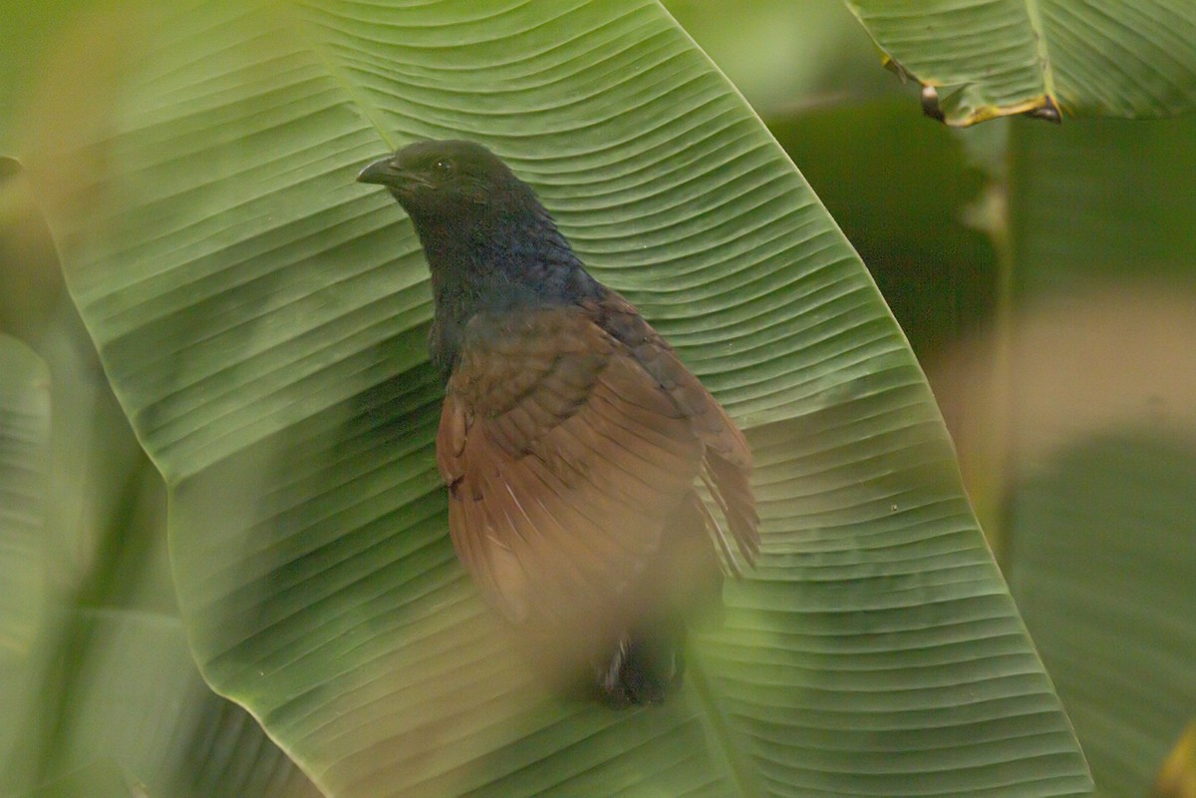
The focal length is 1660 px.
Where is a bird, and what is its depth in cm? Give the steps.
Location: (567, 437)
Opposite edges: (443, 140), (672, 685)
Apparent size = sqrt((672 - 443)**2 + (685 - 140)**2) = 591 px
Real size ~ 23.0 cm
Distance from the camera = focal length * real size / apparent size = 1660 * 23.0 / 591 = 64.6 cm
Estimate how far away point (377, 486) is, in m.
0.672
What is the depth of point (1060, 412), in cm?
79.7
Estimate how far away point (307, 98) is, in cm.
69.9
